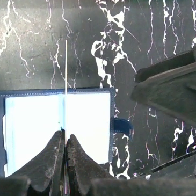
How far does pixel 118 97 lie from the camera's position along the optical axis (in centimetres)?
33.9

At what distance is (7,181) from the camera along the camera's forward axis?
3.2 centimetres

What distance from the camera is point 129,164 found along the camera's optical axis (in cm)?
36.5

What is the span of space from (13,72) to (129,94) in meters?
0.172

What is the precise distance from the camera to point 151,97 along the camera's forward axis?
0.165m

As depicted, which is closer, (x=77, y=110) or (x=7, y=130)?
(x=7, y=130)

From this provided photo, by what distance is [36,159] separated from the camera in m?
0.094

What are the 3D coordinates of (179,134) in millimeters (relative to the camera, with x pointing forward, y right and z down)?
(421, 140, 64)

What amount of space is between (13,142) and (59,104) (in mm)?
70

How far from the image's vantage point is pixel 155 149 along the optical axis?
393mm

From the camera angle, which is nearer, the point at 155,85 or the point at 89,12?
the point at 155,85

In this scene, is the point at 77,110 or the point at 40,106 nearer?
the point at 40,106

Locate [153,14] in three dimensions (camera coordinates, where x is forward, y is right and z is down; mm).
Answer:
(357, 80, -122)

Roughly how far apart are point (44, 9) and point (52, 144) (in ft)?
0.651

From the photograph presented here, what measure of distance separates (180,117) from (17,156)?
0.183 metres

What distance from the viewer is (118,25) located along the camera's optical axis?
32.4 cm

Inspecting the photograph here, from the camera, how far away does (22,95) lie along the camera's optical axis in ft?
0.838
